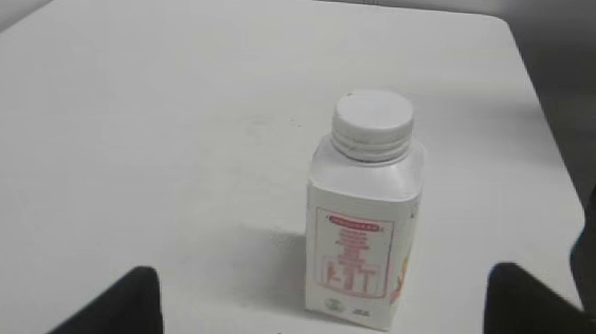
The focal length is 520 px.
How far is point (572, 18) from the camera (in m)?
0.667
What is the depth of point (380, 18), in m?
0.667
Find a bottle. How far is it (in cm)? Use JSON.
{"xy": [365, 183], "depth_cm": 24.9}
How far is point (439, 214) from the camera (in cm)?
38.1
